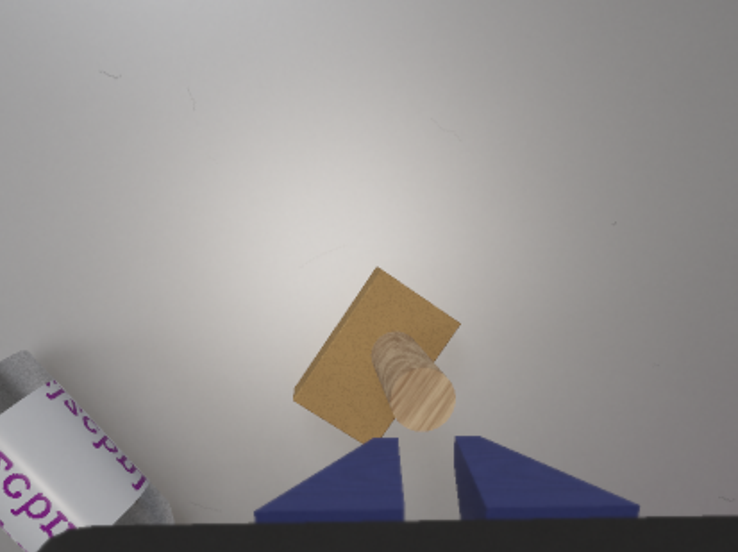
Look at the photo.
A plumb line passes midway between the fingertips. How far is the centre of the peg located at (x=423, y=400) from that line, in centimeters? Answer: 0.6
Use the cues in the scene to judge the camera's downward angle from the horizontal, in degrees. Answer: 83
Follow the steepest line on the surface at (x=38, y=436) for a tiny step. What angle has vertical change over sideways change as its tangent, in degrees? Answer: 44
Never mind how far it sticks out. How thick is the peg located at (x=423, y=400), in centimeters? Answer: 1.9
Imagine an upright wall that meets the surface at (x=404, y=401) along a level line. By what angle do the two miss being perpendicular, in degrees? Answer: 0
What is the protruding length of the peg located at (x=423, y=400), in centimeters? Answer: 6.3
